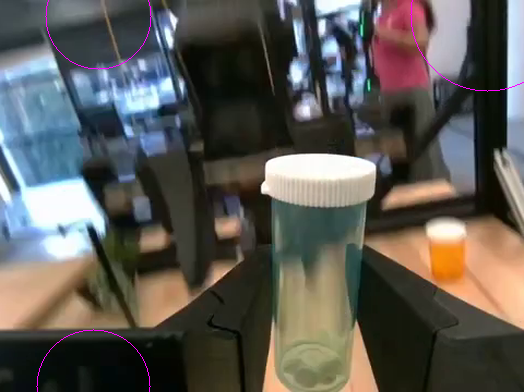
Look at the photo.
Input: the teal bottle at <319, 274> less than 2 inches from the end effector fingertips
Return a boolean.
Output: true
